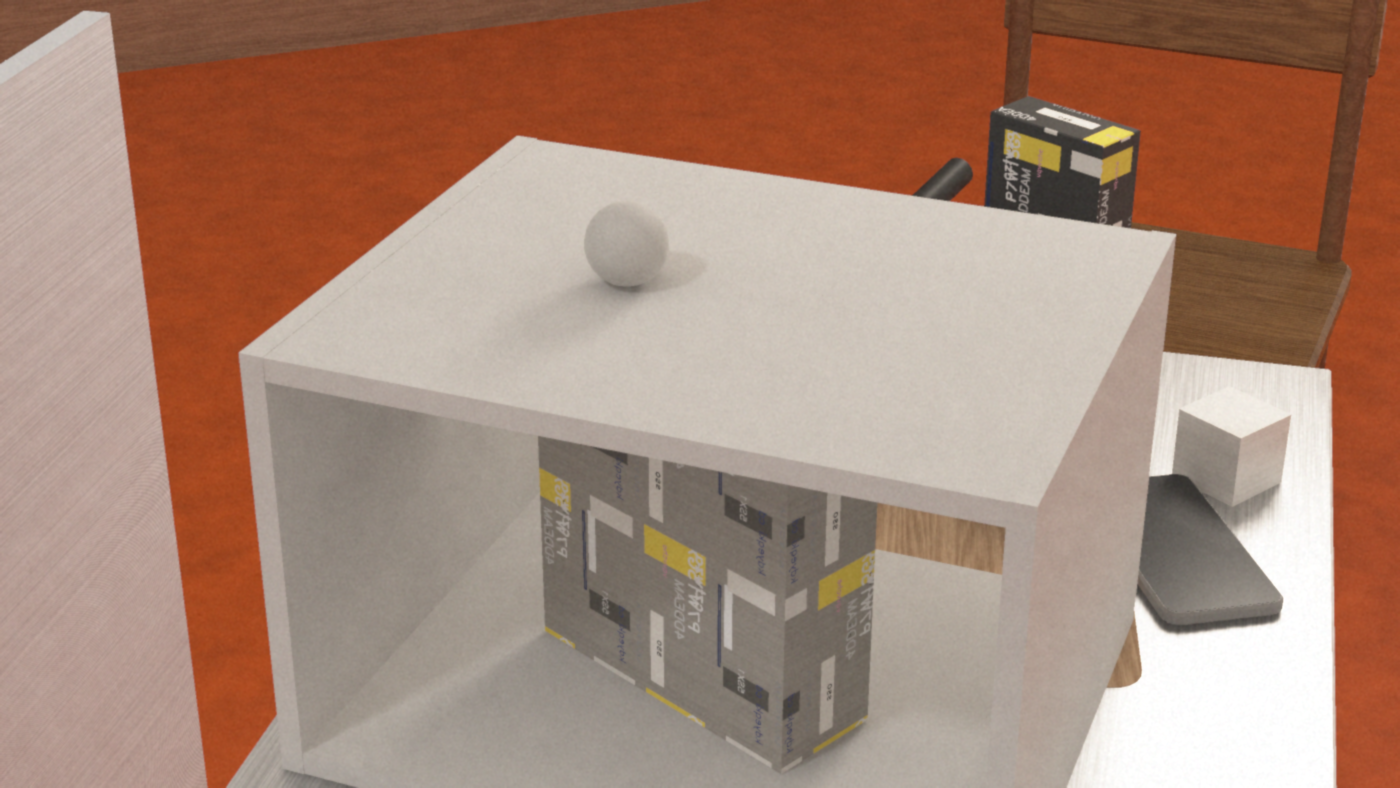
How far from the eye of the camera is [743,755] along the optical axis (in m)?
1.076

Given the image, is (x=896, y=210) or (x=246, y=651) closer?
(x=896, y=210)

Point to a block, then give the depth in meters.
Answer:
[1231,445], 1.296 meters

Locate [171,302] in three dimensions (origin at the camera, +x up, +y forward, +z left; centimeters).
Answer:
(14.4, 350.9, 83.4)

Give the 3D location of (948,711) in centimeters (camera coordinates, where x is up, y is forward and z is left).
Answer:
(-15.8, 110.8, -12.4)

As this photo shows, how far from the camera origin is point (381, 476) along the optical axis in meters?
1.104

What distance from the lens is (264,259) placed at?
365.5cm

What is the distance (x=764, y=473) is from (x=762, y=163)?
10.368ft

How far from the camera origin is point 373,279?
1.049 metres

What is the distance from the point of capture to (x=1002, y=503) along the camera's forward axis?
869 millimetres

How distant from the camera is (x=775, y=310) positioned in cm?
102.0

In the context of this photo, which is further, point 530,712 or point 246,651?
point 246,651

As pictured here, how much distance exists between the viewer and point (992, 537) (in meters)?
1.277

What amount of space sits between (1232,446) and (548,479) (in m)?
0.424

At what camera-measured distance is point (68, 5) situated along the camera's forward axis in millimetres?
4356

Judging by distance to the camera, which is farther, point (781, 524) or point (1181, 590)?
point (1181, 590)

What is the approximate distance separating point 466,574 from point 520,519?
64 mm

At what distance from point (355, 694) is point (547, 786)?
0.409 ft
